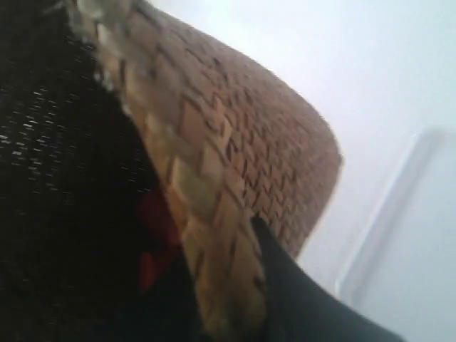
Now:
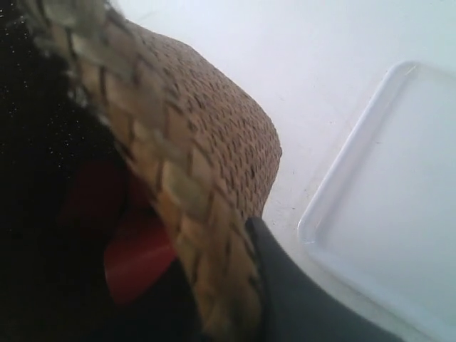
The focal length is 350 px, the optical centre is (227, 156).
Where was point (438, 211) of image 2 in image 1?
out of view
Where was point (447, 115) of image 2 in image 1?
out of view
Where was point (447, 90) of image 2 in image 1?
out of view
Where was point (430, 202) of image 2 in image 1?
out of view
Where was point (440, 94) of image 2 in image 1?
out of view
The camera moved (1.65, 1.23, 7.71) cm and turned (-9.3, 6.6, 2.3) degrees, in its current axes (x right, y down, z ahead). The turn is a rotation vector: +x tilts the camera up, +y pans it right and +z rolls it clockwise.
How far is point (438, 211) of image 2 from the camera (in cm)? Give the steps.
In image 1: out of view, so can't triangulate
Estimated depth ≈ 34.8 cm
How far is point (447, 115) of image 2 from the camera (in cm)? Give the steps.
In image 1: out of view, so can't triangulate
Estimated depth ≈ 38.5 cm
